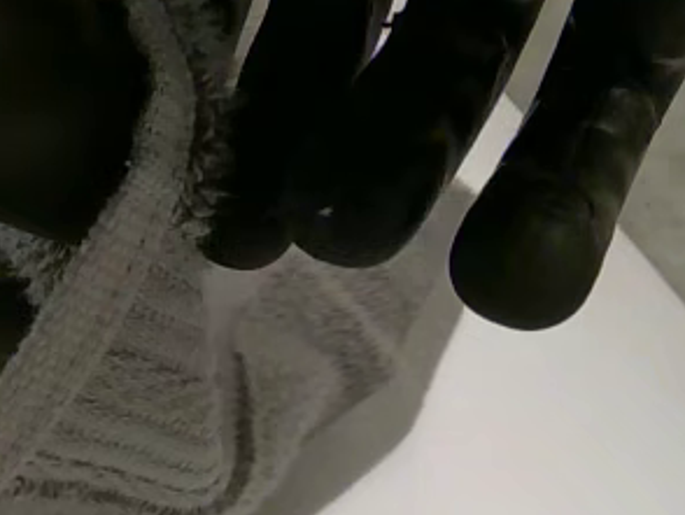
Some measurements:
**Question:** Depth-wise, the surface at x=450, y=509 or the surface at x=630, y=241: which comes first?
**Answer:** The surface at x=450, y=509

**Question:** depth of the surface at x=565, y=339
In inches, please. Round it. Write numbers in words.
**Answer:** Eighteen inches

**Question:** Is the surface at x=651, y=301 farther from the camera than the surface at x=599, y=322, or is it the other way around?
**Answer:** The surface at x=651, y=301

**Question:** i need the depth for the surface at x=634, y=478
In inches, please. Round it. Write numbers in words.
**Answer:** Sixteen inches

**Question:** If I'm looking through this camera, how far away is the surface at x=655, y=241? In inches, please. Round it. Write numbers in words.
**Answer:** Twenty-seven inches

**Question:** Next, the distance between the surface at x=634, y=478 and the surface at x=630, y=241. In inches, please. Round it. Write numbers in words.
**Answer:** Twelve inches

